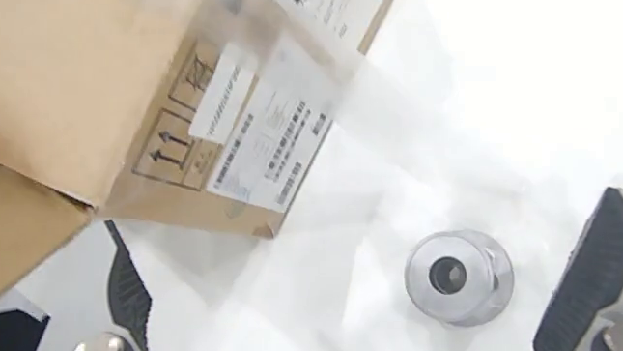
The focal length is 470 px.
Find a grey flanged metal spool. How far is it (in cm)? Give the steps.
Pixel: (458, 275)
Endpoints: (459, 231), (459, 326)
Apparent size = 326 - 231 = 95 px
Real size ≈ 4.9 cm
Depth = focal length × real size / apparent size = 470 × 4.9 / 95 = 24.2 cm
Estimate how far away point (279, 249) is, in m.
0.353
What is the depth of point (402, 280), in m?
0.315
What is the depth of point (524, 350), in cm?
28.0
